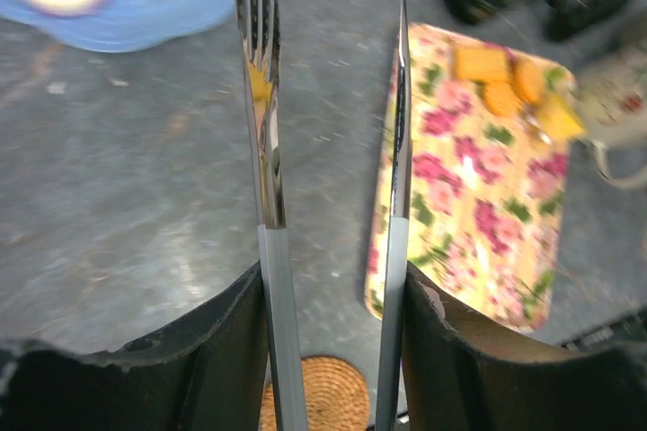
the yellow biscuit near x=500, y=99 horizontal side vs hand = right
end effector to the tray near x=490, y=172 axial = 22 cm
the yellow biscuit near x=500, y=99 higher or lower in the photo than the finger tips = higher
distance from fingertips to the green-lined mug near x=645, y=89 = 38 cm
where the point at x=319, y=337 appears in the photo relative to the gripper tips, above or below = below
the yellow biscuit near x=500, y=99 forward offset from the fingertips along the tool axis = 27 cm
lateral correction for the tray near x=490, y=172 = 17 cm to the right
